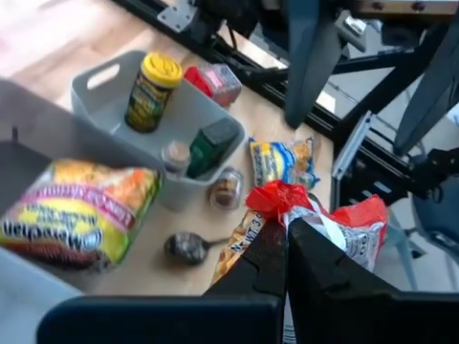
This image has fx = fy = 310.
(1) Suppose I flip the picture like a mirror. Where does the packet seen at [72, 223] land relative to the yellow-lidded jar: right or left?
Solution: Right
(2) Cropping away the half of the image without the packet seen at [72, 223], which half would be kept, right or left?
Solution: Left
